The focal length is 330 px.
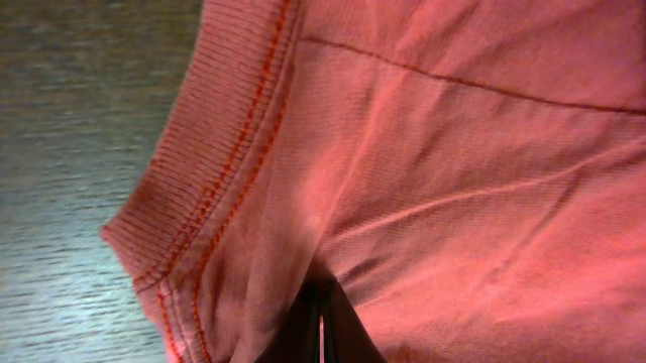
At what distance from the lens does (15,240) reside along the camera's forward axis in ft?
0.275

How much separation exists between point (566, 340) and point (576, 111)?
7.6 centimetres

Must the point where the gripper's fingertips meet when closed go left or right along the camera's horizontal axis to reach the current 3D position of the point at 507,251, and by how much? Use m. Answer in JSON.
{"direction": "right", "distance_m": 0.050}

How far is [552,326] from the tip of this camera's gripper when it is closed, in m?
0.074

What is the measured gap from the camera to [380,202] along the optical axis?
0.080 meters

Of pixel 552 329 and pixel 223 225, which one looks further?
pixel 552 329

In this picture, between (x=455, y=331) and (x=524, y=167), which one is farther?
(x=455, y=331)

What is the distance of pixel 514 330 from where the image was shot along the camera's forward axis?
102 mm

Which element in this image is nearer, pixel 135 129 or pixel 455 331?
pixel 135 129

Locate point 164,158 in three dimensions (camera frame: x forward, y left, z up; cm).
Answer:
(7.3, 3.6, 0.5)

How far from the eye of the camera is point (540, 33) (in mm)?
70

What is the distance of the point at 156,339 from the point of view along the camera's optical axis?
0.102 metres

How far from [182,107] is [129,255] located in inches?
1.56

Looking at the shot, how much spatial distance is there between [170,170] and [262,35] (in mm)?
36

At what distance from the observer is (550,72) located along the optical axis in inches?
2.87

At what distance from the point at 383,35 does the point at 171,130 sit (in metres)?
0.050

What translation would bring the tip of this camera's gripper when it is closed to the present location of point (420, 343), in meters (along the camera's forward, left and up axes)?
(0.007, -0.031, -0.017)

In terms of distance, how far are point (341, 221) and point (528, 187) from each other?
47 mm

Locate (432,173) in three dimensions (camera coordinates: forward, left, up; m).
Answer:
(0.079, -0.026, 0.002)

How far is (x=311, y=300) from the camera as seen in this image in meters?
0.079

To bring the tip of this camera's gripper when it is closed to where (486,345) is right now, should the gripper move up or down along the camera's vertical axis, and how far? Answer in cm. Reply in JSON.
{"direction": "down", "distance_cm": 1.9}

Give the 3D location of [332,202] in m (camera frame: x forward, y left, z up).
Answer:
(0.080, -0.002, -0.005)

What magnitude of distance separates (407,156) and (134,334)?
0.318ft

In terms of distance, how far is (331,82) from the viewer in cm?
7.0

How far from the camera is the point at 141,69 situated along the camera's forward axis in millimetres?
69
